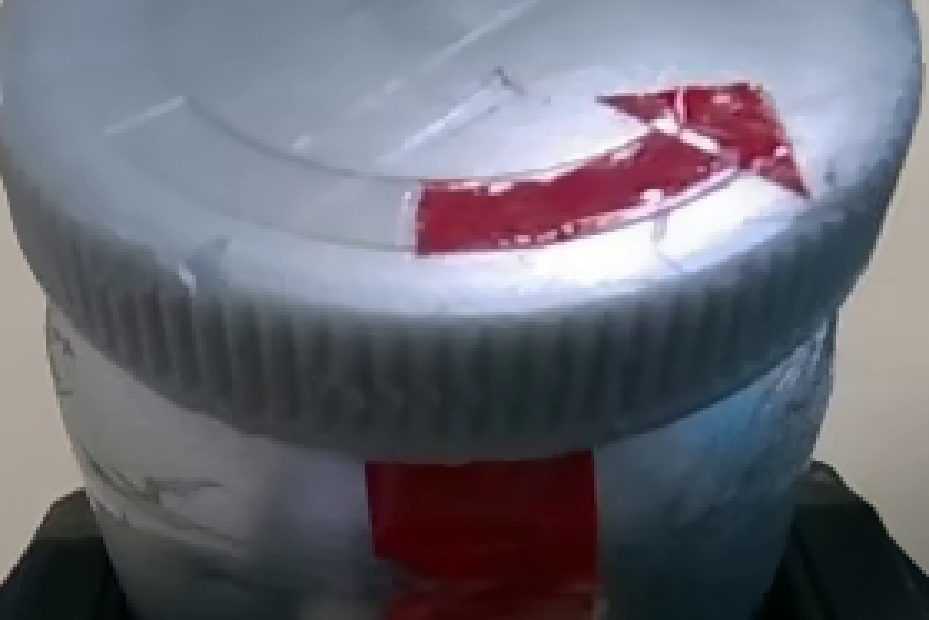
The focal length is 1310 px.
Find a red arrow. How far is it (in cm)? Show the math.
Pixel: (711, 134)
Edge pixels: (420, 199), (785, 132)
Size in pixels = sqrt((785 - 420)^2 + (199 - 132)^2) = 371 px
True size ≈ 1.9 cm
Distance from the camera = focal length * true size / size in pixels = 1310 * 1.9 / 371 = 6.7 cm
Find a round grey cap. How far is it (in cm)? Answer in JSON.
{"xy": [466, 127], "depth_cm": 6.7}
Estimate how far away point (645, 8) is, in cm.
7.3
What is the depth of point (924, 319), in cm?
37.6
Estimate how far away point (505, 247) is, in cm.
6.2
